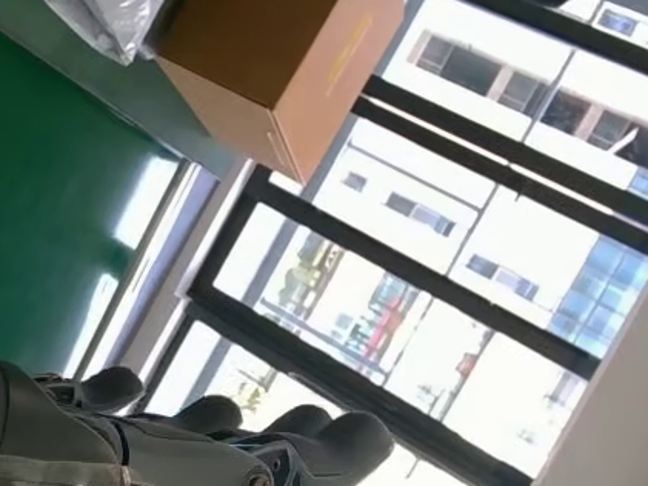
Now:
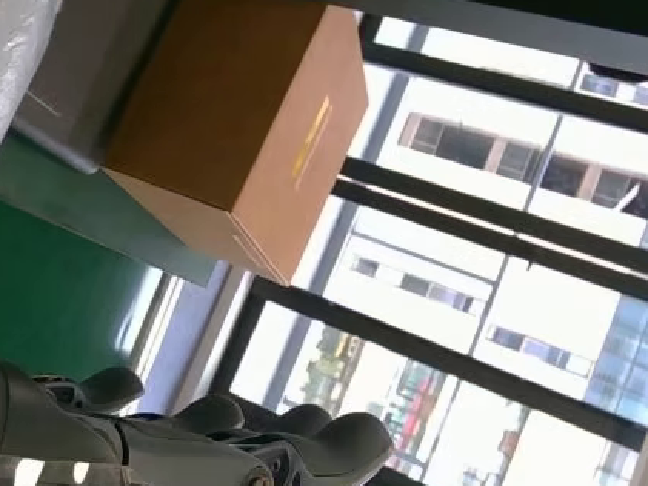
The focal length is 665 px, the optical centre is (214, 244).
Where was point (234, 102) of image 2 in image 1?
[286, 6]
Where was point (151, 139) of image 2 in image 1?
[203, 33]
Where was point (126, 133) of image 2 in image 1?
[183, 24]
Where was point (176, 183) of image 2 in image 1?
[222, 78]
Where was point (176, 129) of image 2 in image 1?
[227, 27]
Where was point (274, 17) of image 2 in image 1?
out of view
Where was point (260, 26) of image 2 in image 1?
out of view
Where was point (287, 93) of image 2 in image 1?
[336, 3]
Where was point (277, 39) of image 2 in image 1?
out of view
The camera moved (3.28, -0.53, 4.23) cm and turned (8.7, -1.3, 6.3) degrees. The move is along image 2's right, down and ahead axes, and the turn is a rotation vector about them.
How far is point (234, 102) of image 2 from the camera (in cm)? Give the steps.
Same point in image 1: (286, 6)
Lens distortion: small
With the camera's turn undone = (286, 6) rotated by (-8.7, 1.3, -6.3) degrees = (278, 107)
Disparity in x = 278 - 234 = 44 px
Pixels from centre = 278 - 214 = 64 px
Depth = (focal length * move right - pixels from centre * move ahead) / disparity = (665 * 3.28 - 64 * 4.23) / 44 = (2181.2 - 270.72) / 44 = 1910.48 / 44 = 43.4 cm
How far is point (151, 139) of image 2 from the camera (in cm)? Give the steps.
Same point in image 1: (203, 33)
Lens distortion: small
With the camera's turn undone = (203, 33) rotated by (-8.7, 1.3, -6.3) degrees = (201, 141)
Disparity in x = 201 - 151 = 50 px
Pixels from centre = 201 - 214 = -13 px
Depth = (focal length * move right - pixels from centre * move ahead) / disparity = (665 * 3.28 - (-13) * 4.23) / 50 = (2181.2 - (-54.99)) / 50 = 2236.19 / 50 = 44.7 cm
